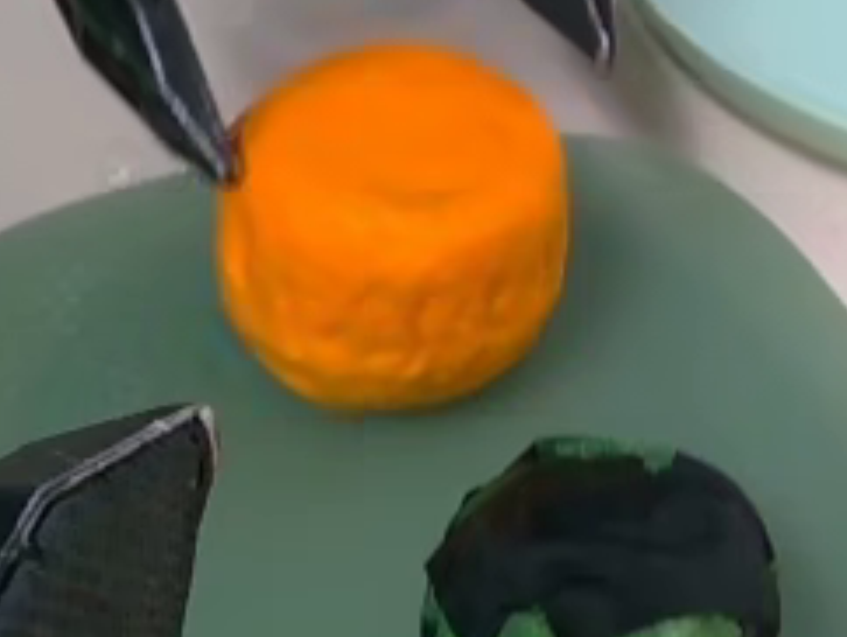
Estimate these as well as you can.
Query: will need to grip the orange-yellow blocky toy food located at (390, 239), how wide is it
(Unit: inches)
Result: 2.5
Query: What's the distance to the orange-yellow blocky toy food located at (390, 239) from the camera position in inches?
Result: 9.4
